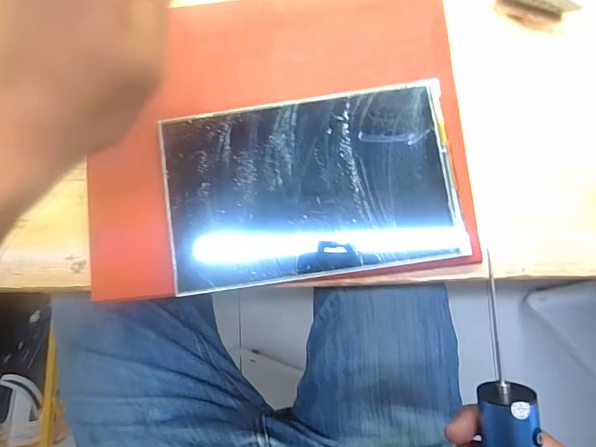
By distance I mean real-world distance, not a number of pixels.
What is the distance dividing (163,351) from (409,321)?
27.0 centimetres

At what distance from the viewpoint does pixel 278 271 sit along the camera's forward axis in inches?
9.64

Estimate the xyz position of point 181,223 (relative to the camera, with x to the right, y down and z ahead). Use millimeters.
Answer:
(-74, 0, 250)

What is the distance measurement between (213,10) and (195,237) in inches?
6.05

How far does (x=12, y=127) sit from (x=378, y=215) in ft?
0.623

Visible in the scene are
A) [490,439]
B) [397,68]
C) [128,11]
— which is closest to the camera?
[128,11]

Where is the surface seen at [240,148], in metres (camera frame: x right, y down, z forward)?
(-0.037, -0.049, 0.255)

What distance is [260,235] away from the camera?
0.248m

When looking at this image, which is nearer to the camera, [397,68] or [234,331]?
[397,68]

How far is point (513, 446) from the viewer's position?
8.30 inches

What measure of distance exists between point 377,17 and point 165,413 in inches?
16.21

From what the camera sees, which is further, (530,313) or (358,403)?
(530,313)

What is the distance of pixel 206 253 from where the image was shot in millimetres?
248

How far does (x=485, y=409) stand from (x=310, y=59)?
0.782ft

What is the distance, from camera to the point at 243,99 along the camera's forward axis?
0.263 meters

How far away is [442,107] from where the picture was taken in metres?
0.254

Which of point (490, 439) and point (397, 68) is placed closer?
point (490, 439)

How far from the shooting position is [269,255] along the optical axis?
0.808 feet

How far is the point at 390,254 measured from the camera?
24.3cm

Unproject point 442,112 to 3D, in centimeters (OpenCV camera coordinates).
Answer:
(9.3, -7.2, 25.3)

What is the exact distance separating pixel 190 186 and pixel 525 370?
39.76 inches

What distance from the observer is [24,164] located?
6.40 inches

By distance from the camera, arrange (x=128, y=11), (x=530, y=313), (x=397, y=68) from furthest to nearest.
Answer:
(x=530, y=313) > (x=397, y=68) > (x=128, y=11)
